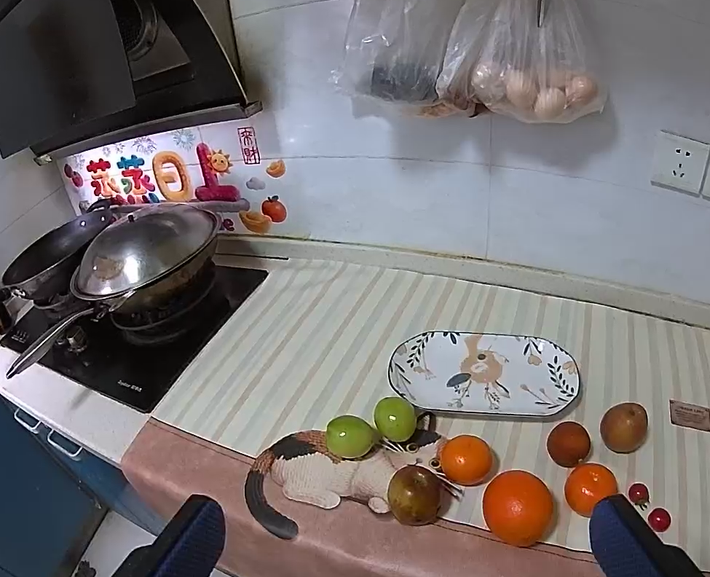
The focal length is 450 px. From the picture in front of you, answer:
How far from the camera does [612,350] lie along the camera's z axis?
25.31 inches

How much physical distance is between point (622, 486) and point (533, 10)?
63.3cm

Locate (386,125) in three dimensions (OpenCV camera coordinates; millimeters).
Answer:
(48, -284, 739)

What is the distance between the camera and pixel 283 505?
19.90 inches

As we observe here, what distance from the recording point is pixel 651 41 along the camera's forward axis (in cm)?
46.4

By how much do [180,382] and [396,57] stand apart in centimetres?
60.5

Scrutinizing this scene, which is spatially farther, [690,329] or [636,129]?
[690,329]

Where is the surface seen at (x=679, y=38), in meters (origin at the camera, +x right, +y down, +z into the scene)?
(0.432, -0.386, 0.437)

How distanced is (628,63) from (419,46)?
301 mm

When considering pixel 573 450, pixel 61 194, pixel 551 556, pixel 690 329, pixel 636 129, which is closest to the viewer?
pixel 551 556

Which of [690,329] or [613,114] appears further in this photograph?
[690,329]

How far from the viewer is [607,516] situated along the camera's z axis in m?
0.089

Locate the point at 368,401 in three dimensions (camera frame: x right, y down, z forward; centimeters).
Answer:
(1.8, 16.1, 63.0)

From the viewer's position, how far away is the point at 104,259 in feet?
2.395

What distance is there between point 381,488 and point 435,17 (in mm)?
608

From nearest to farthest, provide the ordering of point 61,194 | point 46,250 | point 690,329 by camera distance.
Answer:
point 690,329 → point 46,250 → point 61,194

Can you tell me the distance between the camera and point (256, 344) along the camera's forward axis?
76.6 cm

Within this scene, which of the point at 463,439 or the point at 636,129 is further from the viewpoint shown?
the point at 636,129

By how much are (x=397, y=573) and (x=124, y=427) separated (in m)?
0.499

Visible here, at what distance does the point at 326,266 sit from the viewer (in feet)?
3.078

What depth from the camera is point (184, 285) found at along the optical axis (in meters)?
0.781

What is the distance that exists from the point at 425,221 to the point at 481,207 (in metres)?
0.111

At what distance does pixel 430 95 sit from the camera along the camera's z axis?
58.3cm
